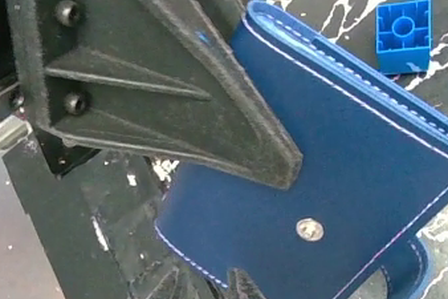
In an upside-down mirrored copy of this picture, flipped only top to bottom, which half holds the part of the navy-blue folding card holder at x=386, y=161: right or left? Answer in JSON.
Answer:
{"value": "right"}
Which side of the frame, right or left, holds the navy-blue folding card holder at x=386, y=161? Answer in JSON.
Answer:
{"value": "right"}
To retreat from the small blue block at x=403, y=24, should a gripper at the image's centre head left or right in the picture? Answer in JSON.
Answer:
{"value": "left"}
